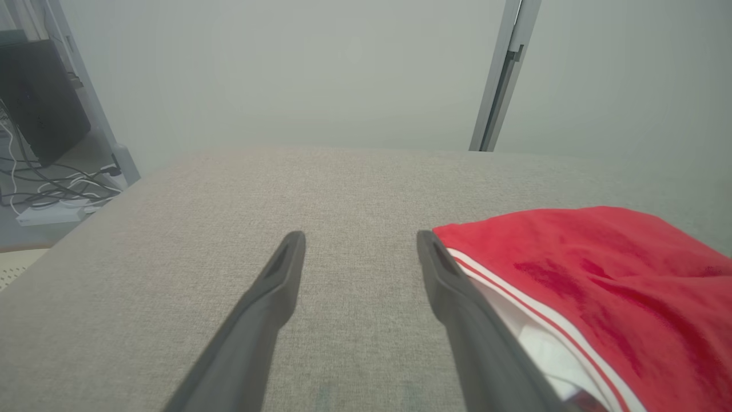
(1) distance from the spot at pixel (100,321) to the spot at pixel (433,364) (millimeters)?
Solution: About 224 millimeters
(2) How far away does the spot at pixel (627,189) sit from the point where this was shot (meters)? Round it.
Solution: About 0.35 meters
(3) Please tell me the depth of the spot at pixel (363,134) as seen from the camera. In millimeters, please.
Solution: About 714 millimeters
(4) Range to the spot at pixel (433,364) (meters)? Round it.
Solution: About 0.17 meters
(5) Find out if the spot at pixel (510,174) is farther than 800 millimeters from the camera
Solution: No
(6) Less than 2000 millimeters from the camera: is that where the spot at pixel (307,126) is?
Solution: Yes
